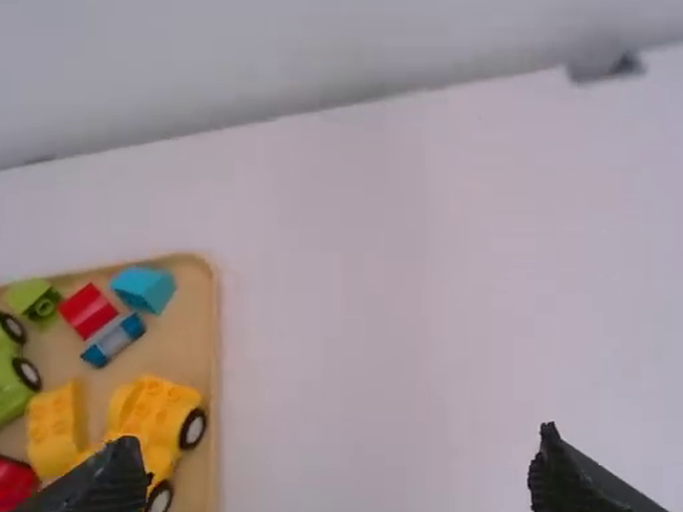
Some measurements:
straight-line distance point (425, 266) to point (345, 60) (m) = 0.226
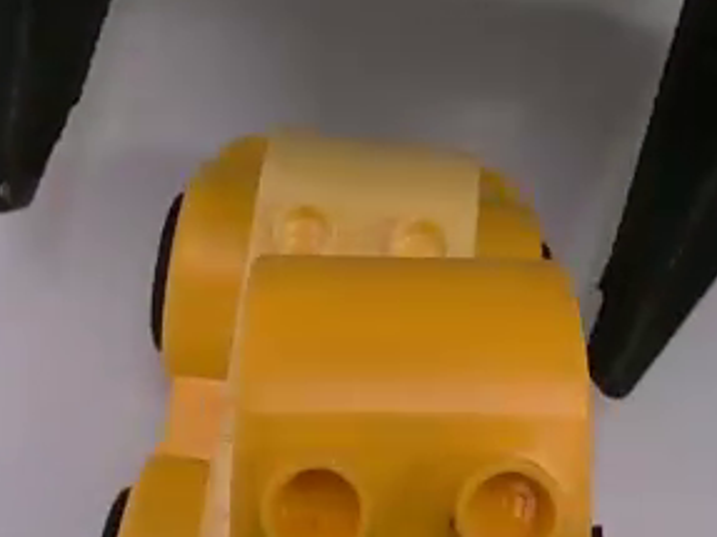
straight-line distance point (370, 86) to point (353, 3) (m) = 0.019
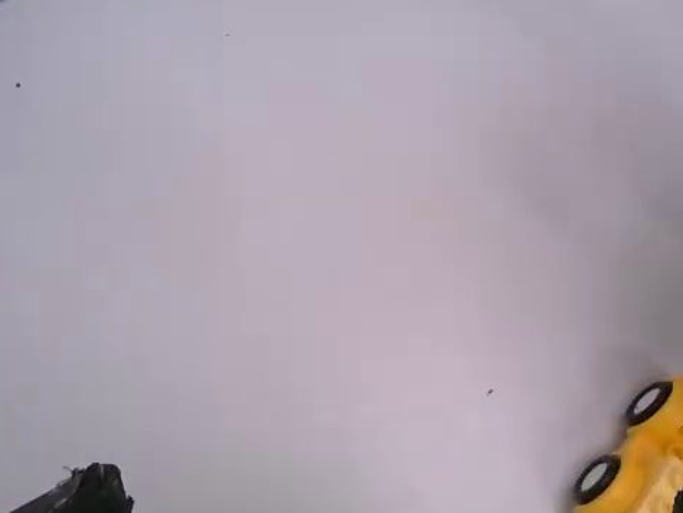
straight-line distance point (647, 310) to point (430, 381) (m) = 0.130
